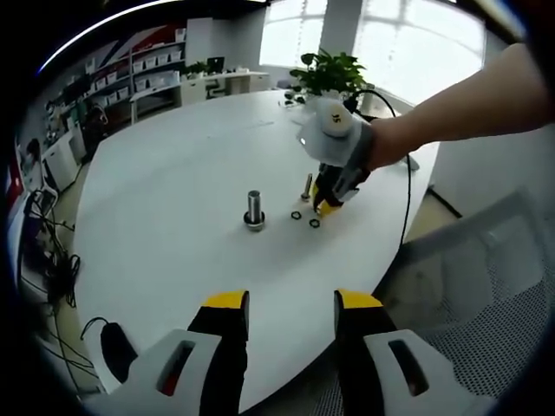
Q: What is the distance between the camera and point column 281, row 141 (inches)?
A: 20.8
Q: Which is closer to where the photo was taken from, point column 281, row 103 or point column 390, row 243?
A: point column 390, row 243
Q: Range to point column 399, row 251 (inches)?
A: 11.9
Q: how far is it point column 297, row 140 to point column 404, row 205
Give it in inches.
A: 14.4
